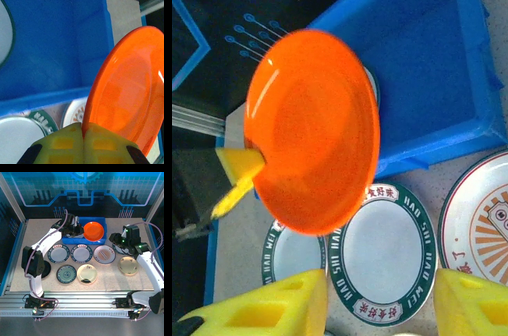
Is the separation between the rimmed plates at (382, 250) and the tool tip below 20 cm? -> no
